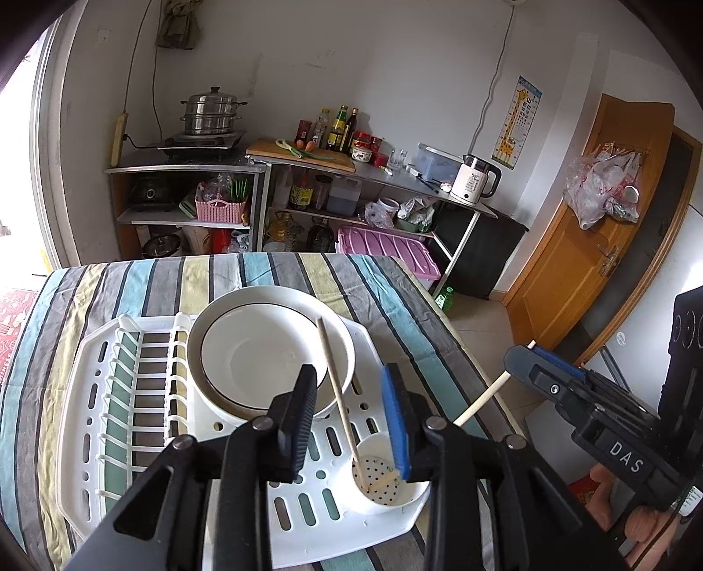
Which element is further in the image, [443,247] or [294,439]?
[443,247]

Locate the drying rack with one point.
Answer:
(132, 439)

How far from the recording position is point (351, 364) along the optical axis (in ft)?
0.775

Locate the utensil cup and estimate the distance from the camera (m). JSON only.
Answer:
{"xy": [386, 492], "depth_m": 0.168}

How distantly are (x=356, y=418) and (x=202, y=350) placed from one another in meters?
0.171

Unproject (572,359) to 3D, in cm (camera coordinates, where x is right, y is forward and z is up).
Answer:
(140.6, 122.7, -36.1)

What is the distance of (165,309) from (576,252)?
73.96 inches

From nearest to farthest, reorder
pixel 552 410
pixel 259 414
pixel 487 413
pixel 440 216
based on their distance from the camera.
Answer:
pixel 259 414 → pixel 487 413 → pixel 552 410 → pixel 440 216

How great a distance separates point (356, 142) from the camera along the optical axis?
121.9cm

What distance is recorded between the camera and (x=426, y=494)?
20.7cm

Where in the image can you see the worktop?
[109,285]

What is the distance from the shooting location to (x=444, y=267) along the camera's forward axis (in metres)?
1.454

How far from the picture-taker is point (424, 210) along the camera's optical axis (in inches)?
57.60

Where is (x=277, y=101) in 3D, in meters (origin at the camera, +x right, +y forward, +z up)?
(-0.352, 1.060, 1.018)

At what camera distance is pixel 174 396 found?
0.728 feet

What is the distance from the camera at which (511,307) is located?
1.865m

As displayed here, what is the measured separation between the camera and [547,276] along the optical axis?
1462 mm

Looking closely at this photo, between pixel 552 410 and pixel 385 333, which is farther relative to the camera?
pixel 552 410

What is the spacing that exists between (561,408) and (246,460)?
0.477 feet

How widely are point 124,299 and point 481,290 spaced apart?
210.6cm
